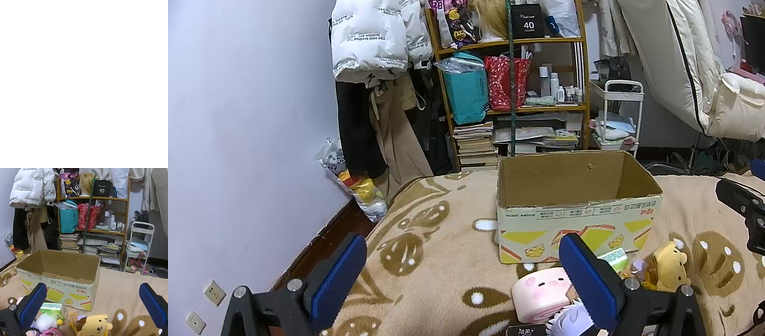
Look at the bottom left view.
Query: If I'm looking through this camera, how far away is the blanket at (129, 294), in cm? Round it. Don't use digits.
Result: thirty-five centimetres
Query: Where along the depth axis is the yellow dog plush at (95, 329), counting from the camera, in cm? Round it. Don't use digits.
Result: twenty centimetres
Query: what is distance of point (146, 273) to the camera
Report lengths in cm. Round it. Don't use digits.
Result: one hundred five centimetres
Query: Quick one: depth of point (46, 191), in cm? Round it. Don't use digits.
Result: eighty-six centimetres
Query: How far away from the viewer does point (92, 168) sit, in cm? Round it. Don't use digits.
Result: ninety-five centimetres
Query: Distance from the blanket at (129, 294) to the yellow dog plush at (95, 329), in cm? Round it. Don't use digits.
Result: twenty centimetres
